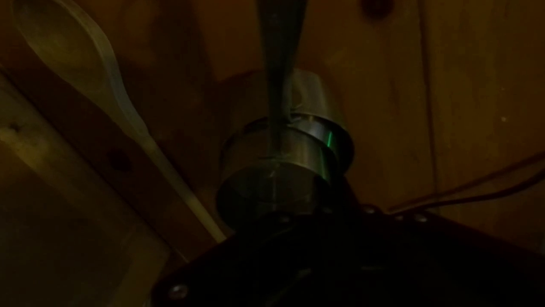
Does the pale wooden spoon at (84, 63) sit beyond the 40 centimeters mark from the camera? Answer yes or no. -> no
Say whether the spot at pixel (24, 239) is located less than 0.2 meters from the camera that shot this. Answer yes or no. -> no
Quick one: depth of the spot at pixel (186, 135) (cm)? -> about 26.3 centimeters
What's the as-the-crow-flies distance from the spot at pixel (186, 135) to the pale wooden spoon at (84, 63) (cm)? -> about 8.7 centimeters
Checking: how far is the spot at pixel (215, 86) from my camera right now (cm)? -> about 22.6 centimeters
